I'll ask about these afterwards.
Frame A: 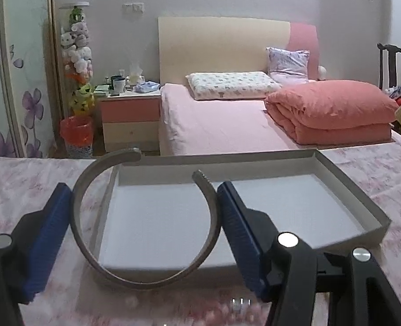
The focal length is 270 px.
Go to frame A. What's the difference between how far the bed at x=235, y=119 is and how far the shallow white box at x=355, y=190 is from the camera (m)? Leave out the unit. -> 1.2
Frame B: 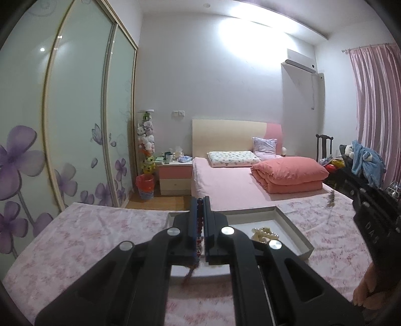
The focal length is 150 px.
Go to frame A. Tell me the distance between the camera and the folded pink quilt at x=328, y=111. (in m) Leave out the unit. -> 1.2
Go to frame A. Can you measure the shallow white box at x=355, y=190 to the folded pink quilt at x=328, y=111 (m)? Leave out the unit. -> 1.0
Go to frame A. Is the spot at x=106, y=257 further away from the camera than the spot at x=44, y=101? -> No
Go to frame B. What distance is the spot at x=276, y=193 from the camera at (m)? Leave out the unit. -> 1.2
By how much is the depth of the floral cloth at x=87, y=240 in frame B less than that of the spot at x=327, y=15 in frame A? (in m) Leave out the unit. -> 1.9
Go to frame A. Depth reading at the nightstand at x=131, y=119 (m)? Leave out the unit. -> 2.0
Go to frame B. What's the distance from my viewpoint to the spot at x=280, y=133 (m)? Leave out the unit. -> 2.3
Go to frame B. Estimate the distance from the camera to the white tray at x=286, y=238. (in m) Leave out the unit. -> 0.3
